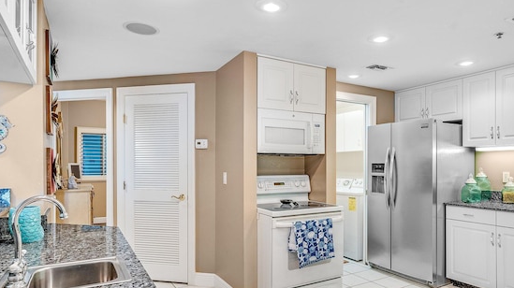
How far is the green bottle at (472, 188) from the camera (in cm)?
372.1
